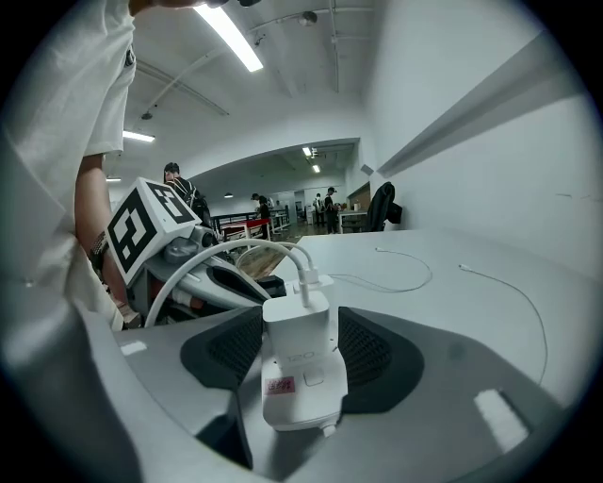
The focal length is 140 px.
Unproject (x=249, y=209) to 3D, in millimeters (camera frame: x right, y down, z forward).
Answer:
(-2007, -1134, 5291)

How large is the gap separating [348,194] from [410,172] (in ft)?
11.435

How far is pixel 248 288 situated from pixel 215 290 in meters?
0.049

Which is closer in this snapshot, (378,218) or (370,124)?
(378,218)

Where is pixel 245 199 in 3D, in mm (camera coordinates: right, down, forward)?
(-2145, -1532, 5200)

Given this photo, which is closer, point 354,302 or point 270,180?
point 354,302

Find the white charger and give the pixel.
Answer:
(298, 323)

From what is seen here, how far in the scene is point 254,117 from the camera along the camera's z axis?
97.36 inches

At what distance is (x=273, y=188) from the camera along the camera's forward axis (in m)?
5.042

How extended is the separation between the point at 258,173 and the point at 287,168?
112.2 cm

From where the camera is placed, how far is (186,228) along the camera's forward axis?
0.406ft

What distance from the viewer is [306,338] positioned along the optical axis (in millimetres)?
105

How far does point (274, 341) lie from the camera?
9.9 centimetres

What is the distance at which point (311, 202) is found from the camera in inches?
202.57

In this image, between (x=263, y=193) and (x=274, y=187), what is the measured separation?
504 millimetres

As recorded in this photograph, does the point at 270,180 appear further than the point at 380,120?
Yes

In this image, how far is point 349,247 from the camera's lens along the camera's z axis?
0.593 meters

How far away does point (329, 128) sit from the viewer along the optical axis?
7.387 feet
